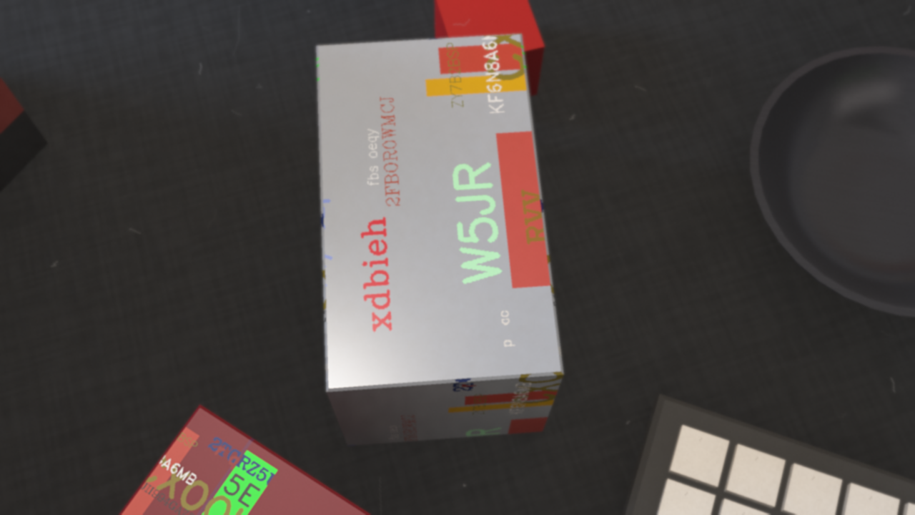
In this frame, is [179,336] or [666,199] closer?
[179,336]

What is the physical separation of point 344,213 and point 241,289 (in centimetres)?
8.4

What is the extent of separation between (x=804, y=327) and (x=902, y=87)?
0.340 feet

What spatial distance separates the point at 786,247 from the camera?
35.6 centimetres

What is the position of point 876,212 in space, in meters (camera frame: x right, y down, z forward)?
(0.159, -0.017, 0.388)

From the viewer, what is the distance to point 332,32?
422mm

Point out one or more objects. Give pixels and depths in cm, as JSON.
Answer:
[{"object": "box", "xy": [434, 242], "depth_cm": 30.8}]

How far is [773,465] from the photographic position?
0.337m

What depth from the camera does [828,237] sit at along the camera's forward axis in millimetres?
384

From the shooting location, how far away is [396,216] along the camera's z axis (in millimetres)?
311

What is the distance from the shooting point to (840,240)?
1.259 ft

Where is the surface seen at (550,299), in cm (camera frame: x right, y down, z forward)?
(2.7, 1.2, 30.2)

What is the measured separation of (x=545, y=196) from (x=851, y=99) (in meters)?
0.126

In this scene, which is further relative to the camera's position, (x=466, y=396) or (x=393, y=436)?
(x=393, y=436)

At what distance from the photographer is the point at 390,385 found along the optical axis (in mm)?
291

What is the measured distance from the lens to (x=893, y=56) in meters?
0.389

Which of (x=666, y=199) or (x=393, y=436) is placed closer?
(x=393, y=436)

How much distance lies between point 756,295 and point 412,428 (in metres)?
0.139
